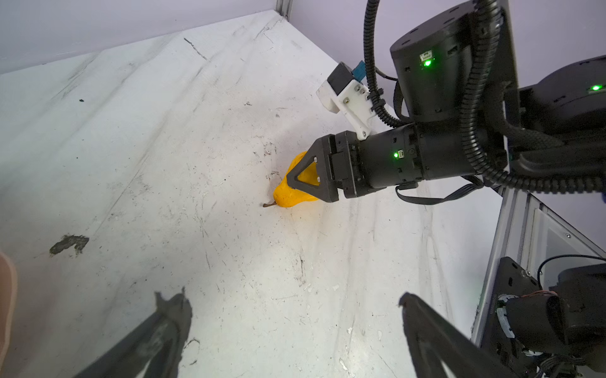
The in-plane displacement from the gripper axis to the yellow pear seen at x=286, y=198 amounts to 2 cm to the left and 6 cm down.
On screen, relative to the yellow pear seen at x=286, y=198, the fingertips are lower.
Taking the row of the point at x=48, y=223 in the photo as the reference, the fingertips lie below it.
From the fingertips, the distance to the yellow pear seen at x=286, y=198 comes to 21 cm.
